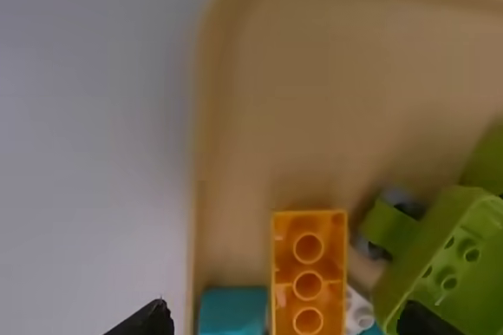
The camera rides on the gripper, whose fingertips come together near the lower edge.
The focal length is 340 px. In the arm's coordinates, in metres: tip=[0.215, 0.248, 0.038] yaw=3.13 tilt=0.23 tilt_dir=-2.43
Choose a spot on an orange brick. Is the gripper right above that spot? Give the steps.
Orange brick: at (308, 246)
Where the gripper would land: (258, 228)
Gap right in the picture ≈ 0.020 m
Gap up in the picture ≈ -0.004 m
Picture right, in the arm's axes = (cos(yaw), sin(yaw)) = (cos(3.13), sin(3.13)) = (-1.000, 0.012)
Picture up, in the arm's axes = (-sin(yaw), cos(yaw)) = (-0.012, -1.000)
Move = gap right × picture right + gap up × picture up = 0.020 × (-1.000, 0.012) + (-0.004) × (-0.012, -1.000) = (-0.020, 0.004) m
Goal = tip + move = (0.215, 0.248) + (-0.020, 0.004) = (0.195, 0.252) m
Length of the move = √((-0.020)² + 0.004²) = 0.02040 m
Lined up (within 0.02 m)? 0.02040 ≥ 0.02, so no
